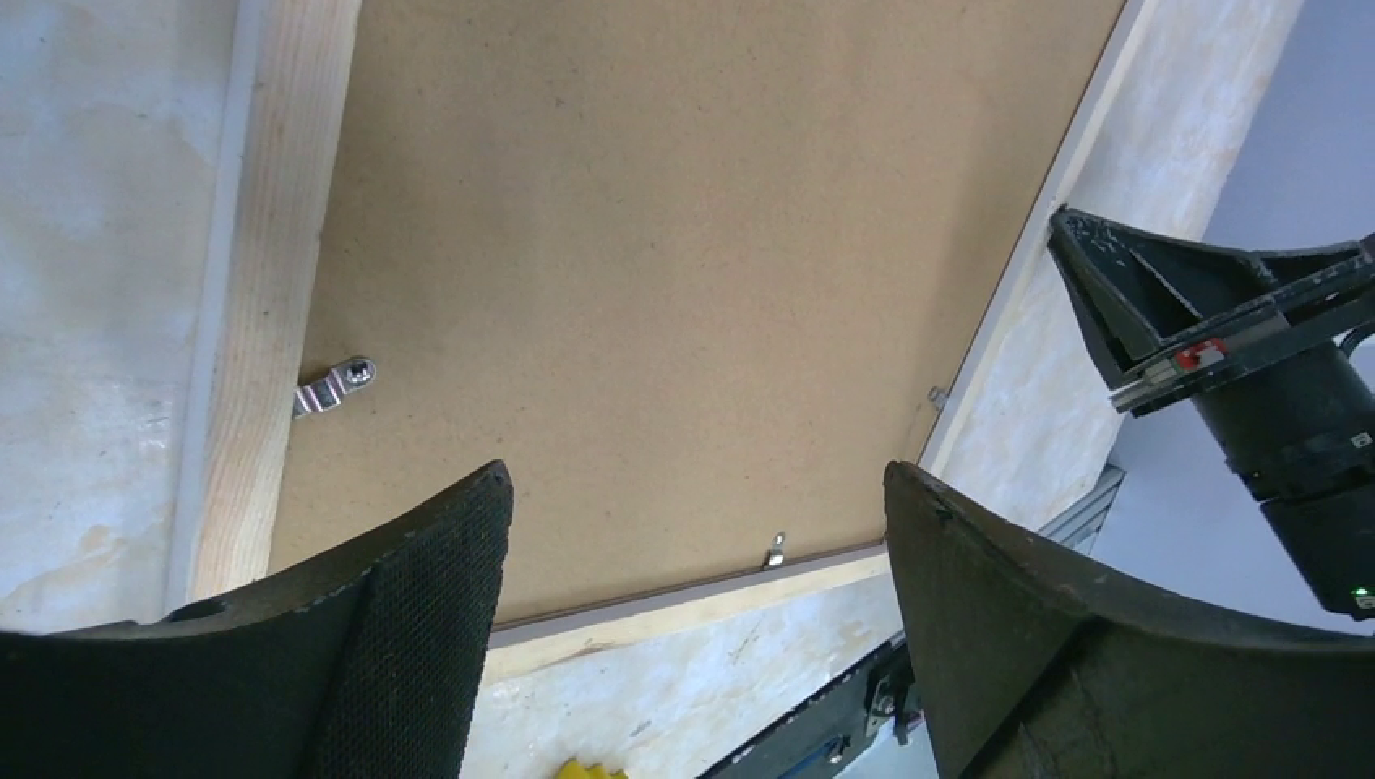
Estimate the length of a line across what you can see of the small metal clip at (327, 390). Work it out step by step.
Real span ≈ 2.1 cm
Edges: (292, 411), (373, 363)
Span in the image = sqrt((373 - 292)^2 + (411 - 363)^2) = 94 px
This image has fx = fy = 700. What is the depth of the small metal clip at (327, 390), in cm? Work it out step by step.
Distance = focal length * real span / span in the image = 700 * 2.1 / 94 = 15.6 cm
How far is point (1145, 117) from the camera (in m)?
0.404
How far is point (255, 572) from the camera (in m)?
0.178
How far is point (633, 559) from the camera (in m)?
0.269
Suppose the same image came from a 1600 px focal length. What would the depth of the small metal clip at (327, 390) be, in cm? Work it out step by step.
Distance = focal length * real span / span in the image = 1600 * 2.1 / 94 = 35.7 cm
